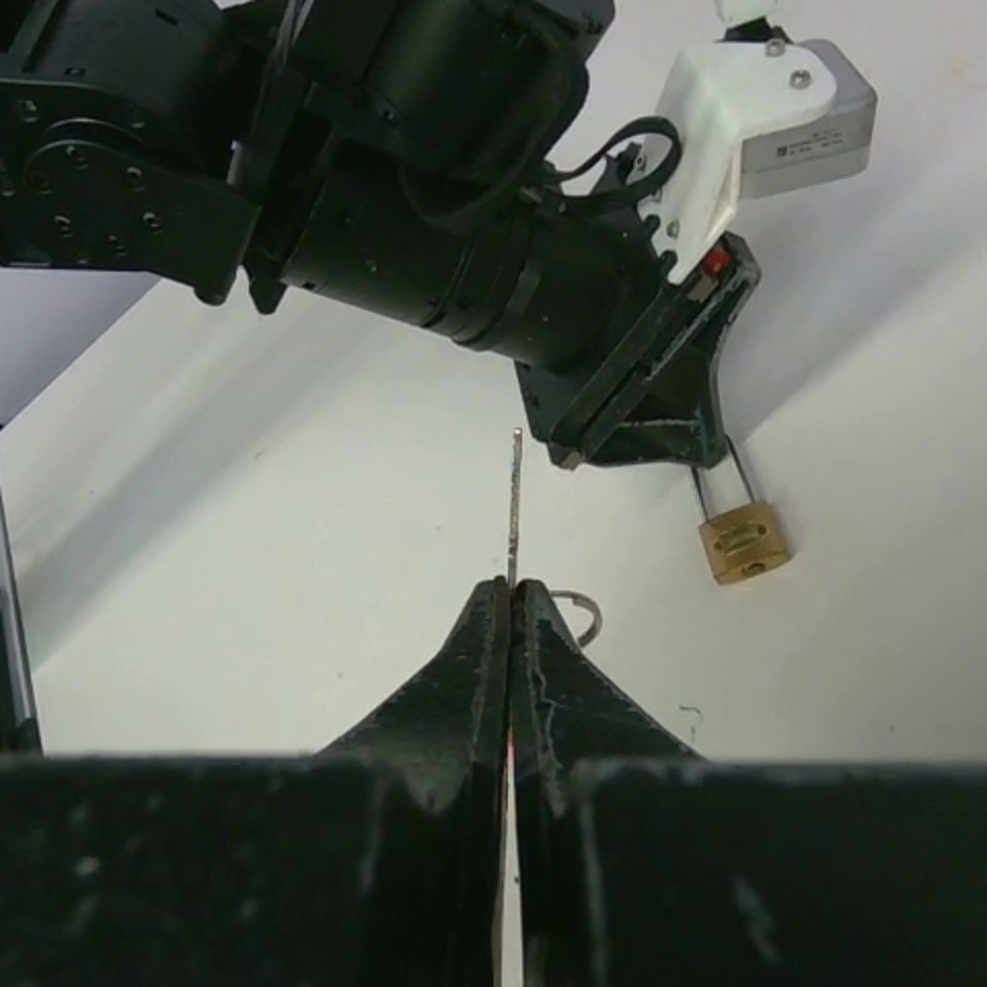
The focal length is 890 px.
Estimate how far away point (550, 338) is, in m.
0.29
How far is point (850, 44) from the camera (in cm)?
48.5
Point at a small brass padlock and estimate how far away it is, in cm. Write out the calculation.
Location: (745, 543)
Edges: (700, 527), (763, 501)
Span in pixels = √((763 - 700)² + (527 - 501)²) = 68 px
Real span ≈ 2.7 cm
Distance from the camera = focal length × real span / span in pixels = 890 × 2.7 / 68 = 35.3 cm
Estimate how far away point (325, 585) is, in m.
0.47
